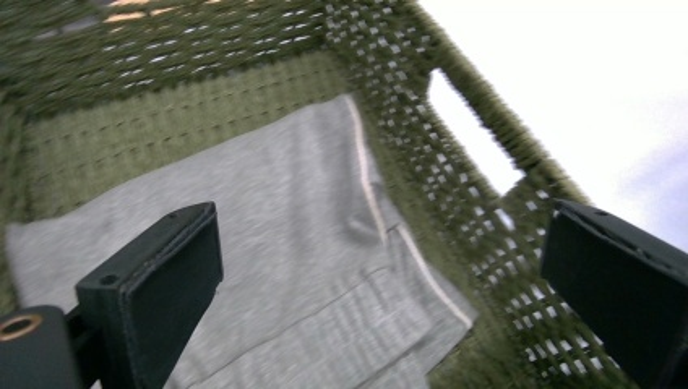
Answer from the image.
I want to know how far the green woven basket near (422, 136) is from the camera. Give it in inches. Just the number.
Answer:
9.2
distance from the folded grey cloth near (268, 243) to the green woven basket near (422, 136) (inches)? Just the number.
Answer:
4.8
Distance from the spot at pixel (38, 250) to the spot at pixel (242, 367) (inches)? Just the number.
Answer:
5.4
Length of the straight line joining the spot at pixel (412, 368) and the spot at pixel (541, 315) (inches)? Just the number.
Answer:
3.0
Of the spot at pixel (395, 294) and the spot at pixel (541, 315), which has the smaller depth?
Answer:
spot at pixel (541, 315)
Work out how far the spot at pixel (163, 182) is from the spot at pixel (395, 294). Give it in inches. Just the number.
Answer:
6.8
